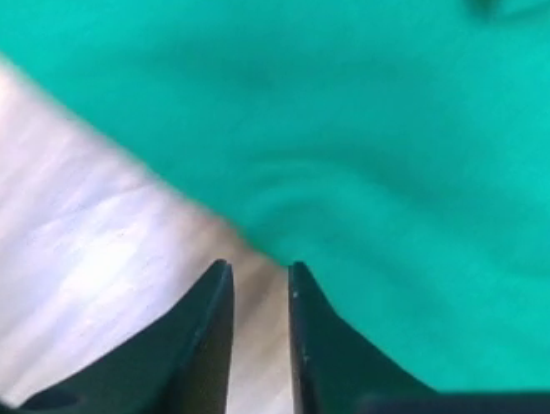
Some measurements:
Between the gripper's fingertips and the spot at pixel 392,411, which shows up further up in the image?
In the image, the gripper's fingertips appear further up.
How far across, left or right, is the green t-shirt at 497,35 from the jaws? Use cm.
From here, 5.4 centimetres to the right.
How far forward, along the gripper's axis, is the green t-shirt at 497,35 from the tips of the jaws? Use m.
0.038 metres in the pointing direction.
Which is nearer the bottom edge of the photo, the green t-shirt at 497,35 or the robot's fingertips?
The robot's fingertips are closer to the bottom edge than the green t-shirt at 497,35.
